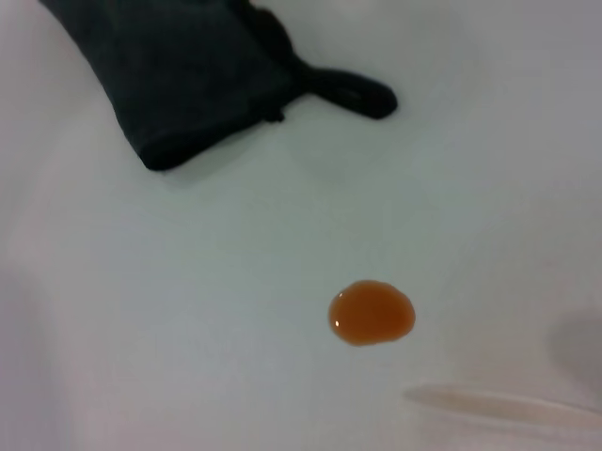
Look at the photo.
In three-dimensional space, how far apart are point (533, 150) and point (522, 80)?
3.7 cm
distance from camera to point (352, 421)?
25.7 cm
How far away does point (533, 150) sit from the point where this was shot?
27.3 cm
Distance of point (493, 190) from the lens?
27.2 cm
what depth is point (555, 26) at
28.5 cm
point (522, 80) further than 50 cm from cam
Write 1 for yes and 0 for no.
0
